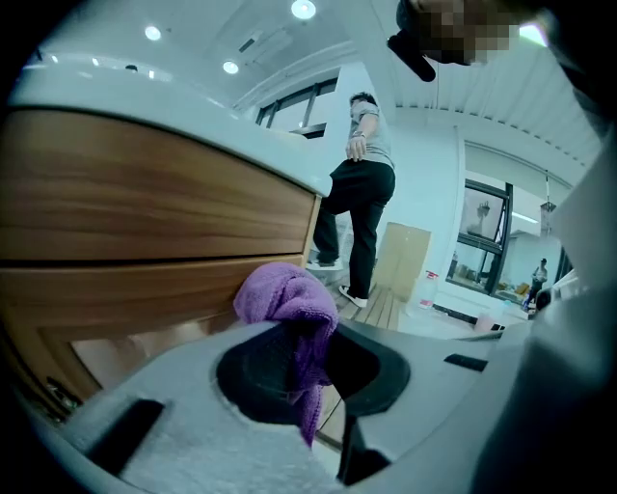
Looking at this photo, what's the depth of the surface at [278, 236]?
Estimated at 138 mm.

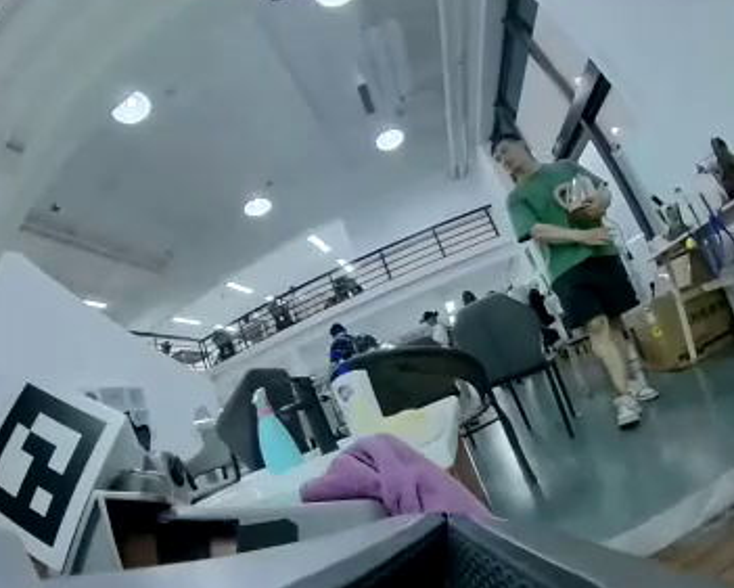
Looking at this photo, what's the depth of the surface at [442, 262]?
Estimated at 6325 mm.

